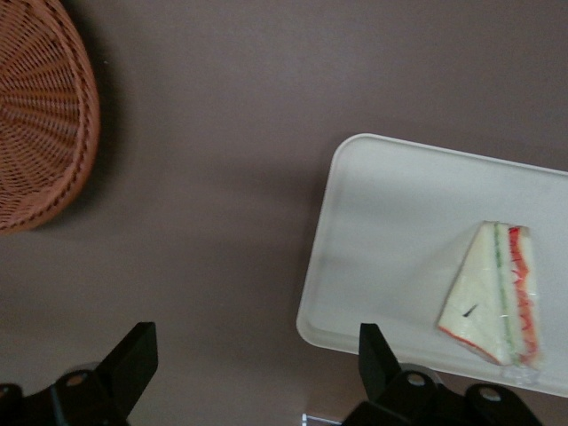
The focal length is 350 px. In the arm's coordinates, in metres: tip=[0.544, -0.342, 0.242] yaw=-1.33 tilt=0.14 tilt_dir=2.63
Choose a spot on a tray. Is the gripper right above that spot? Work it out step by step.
Tray: pixel (405, 208)
Going straight down, the gripper lands at: (294, 208)
Gap right in the image ≈ 0.123 m
Gap up in the image ≈ 0.002 m
Image right, in the arm's axes = (cos(yaw), sin(yaw)) = (cos(-1.33), sin(-1.33)) = (0.238, -0.971)
Image up, in the arm's axes = (-sin(yaw), cos(yaw)) = (0.971, 0.238)
Move = gap right · image right + gap up · image up = 0.123 · (0.238, -0.971) + 0.002 · (0.971, 0.238) = (0.031, -0.119) m
New position = tip + move = (0.544, -0.342) + (0.031, -0.119) = (0.575, -0.461) m
Length of the move = √(0.031² + (-0.119)²) = 0.123 m
Lined up (within 0.02 m)? 0.123 ≥ 0.02, so no
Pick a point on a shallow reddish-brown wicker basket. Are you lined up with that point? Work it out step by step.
Shallow reddish-brown wicker basket: pixel (48, 89)
Going straight down, the gripper lands at: (294, 208)
Gap right in the image ≈ -0.263 m
Gap up in the image ≈ 0.133 m
Image right, in the arm's axes = (cos(yaw), sin(yaw)) = (cos(-1.33), sin(-1.33)) = (0.238, -0.971)
Image up, in the arm's axes = (-sin(yaw), cos(yaw)) = (0.971, 0.238)
Move = gap right · image right + gap up · image up = -0.263 · (0.238, -0.971) + 0.133 · (0.971, 0.238) = (0.067, 0.287) m
New position = tip + move = (0.544, -0.342) + (0.067, 0.287) = (0.611, -0.055) m
Length of the move = √(0.067² + 0.287²) = 0.295 m
Lined up (within 0.02 m)? 0.295 ≥ 0.02, so no
